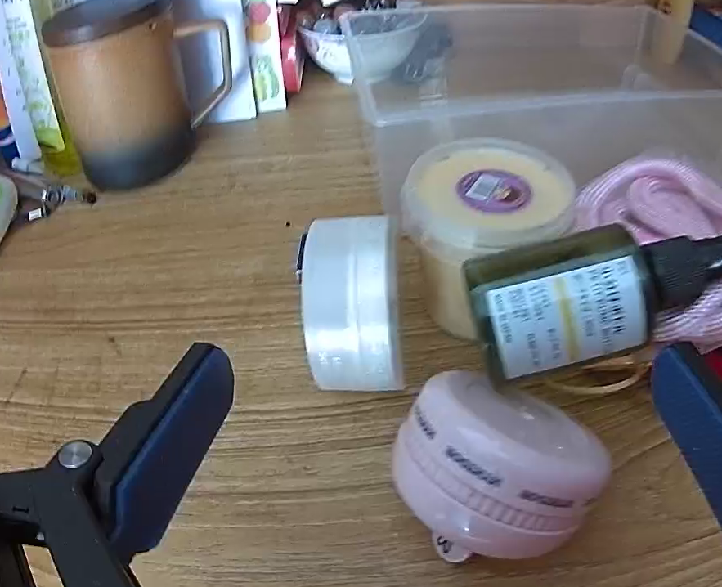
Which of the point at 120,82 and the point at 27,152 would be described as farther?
the point at 27,152

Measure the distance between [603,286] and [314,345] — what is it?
0.287 feet

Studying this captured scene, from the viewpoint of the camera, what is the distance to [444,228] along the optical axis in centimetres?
16.6

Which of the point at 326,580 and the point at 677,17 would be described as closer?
the point at 326,580

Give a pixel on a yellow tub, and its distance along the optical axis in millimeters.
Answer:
[485,199], 177 millimeters

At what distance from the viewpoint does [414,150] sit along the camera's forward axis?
0.706 ft

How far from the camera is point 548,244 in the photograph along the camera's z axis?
0.455 feet

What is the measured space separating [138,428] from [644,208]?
20.8 centimetres

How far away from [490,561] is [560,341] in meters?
0.079

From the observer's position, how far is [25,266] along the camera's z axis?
257mm

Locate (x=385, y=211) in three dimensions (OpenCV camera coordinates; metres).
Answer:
(0.012, -0.041, 0.247)

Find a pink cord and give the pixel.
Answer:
(712, 225)

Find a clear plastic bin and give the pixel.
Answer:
(567,101)

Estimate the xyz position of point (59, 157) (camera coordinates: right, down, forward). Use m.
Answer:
(-0.225, -0.086, 0.311)

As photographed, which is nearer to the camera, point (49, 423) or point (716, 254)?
point (716, 254)

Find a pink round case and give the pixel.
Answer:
(501,469)

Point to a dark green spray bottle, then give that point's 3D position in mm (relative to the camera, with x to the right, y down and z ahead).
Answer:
(575, 306), at (57, 5, 126)

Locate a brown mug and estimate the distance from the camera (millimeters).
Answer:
(125, 93), 253 millimeters

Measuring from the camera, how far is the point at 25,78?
10.48 inches

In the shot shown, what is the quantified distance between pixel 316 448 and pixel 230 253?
119 millimetres

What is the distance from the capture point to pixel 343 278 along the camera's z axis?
15.6 cm

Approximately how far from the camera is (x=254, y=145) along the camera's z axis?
12.95 inches

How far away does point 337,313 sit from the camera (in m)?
0.154
